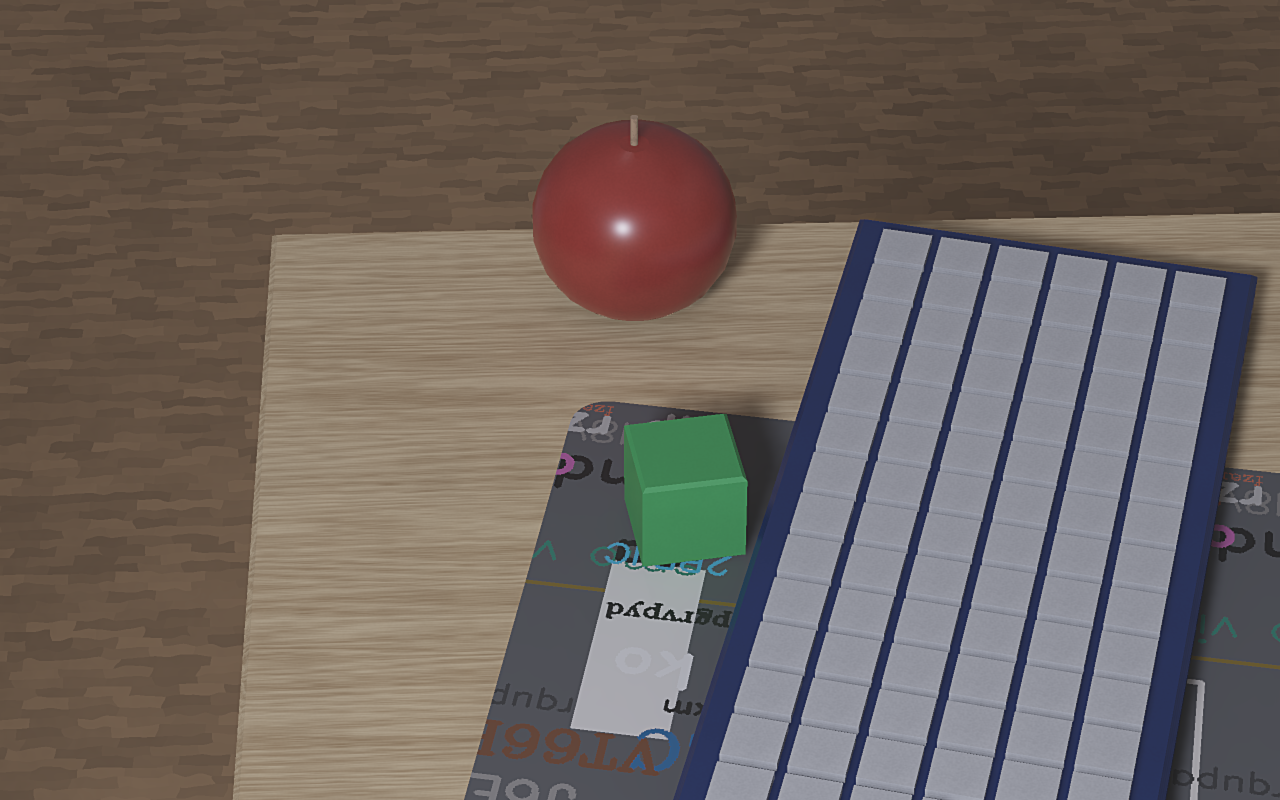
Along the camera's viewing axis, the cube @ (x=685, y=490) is 104.3 centimeters out.
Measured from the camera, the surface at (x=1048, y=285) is 114.2 centimeters away.
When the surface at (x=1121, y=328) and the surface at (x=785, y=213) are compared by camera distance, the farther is the surface at (x=785, y=213).
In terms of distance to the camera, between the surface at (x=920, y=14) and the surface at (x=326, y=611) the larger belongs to the surface at (x=920, y=14).
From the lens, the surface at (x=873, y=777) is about 97.2 centimeters away.
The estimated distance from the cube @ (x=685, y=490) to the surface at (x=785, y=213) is 154.6 centimeters.
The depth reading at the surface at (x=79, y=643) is 223.6 centimeters.
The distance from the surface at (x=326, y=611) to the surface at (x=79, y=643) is 122.0 centimeters.
